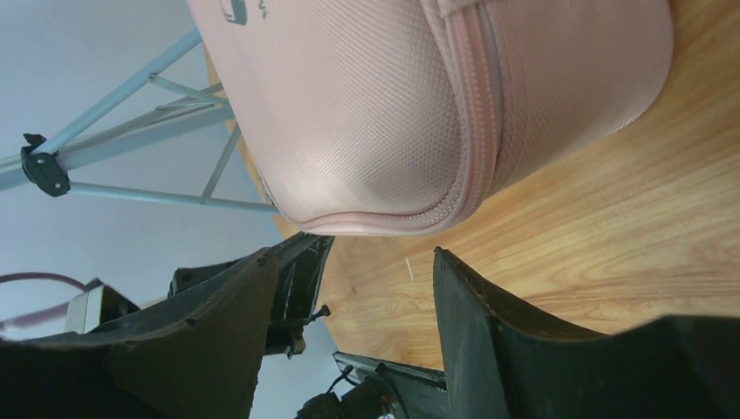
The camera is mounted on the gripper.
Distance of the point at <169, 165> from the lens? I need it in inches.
I'd say 33.1 inches.
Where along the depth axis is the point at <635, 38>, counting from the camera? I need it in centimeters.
Close to 11.2 centimeters.
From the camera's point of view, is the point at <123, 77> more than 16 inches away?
Yes.
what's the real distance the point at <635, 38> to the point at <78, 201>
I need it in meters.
About 1.069 meters, straight-line.
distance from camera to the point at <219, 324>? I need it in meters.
The point at <219, 324> sits about 0.090 meters away.
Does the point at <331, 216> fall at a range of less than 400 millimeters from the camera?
Yes.
